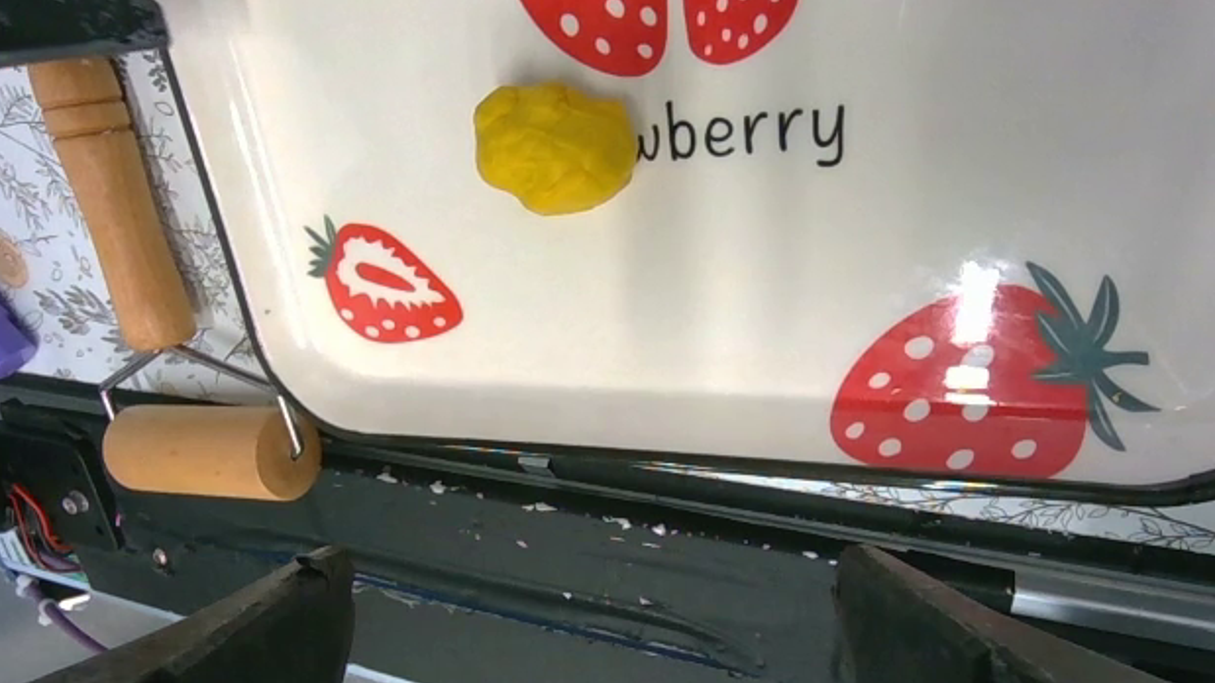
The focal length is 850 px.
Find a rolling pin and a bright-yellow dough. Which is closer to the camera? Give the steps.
Rolling pin: at (183, 448), depth ≈ 36.3 cm
Bright-yellow dough: at (552, 134), depth ≈ 24.0 cm
Comparison: 24.0 < 36.3
Closer to the camera: bright-yellow dough
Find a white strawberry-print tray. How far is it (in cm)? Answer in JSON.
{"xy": [974, 252], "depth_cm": 23.4}
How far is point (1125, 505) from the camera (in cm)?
25.0
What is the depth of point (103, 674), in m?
0.09
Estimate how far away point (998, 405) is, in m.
0.25
